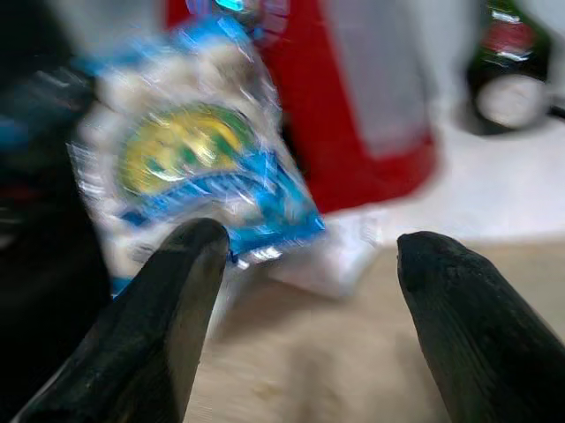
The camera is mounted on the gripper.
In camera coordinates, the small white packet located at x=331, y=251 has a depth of thirty centimetres.
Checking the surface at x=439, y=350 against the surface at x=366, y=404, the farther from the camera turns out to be the surface at x=366, y=404.
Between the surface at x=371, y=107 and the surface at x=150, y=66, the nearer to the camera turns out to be the surface at x=150, y=66.
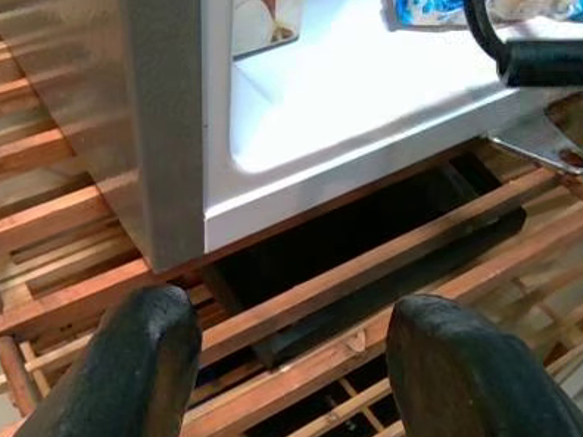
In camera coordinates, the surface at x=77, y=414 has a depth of six centimetres.
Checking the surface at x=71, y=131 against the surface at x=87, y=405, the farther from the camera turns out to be the surface at x=71, y=131.
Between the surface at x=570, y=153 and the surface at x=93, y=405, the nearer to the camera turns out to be the surface at x=93, y=405.
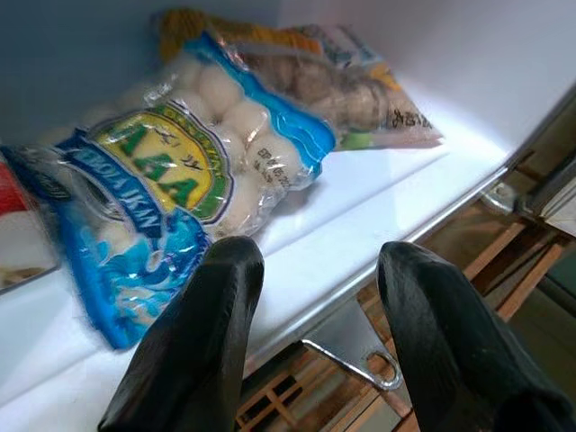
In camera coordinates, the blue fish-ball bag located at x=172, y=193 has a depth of fourteen centimetres.
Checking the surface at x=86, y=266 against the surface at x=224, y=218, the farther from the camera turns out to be the surface at x=224, y=218.
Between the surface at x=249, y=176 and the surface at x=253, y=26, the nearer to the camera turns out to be the surface at x=249, y=176.
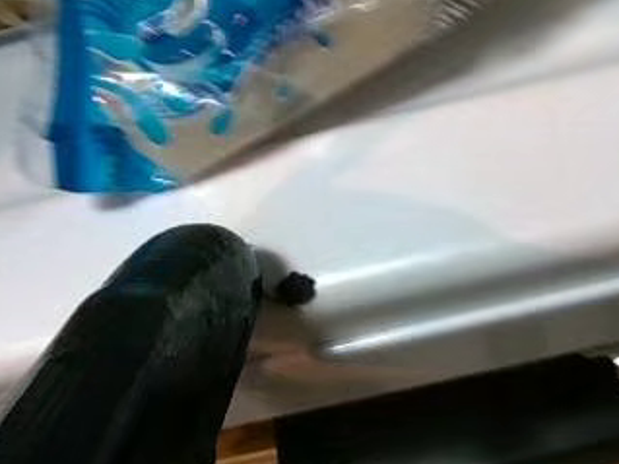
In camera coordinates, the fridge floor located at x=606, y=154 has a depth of eleven centimetres.
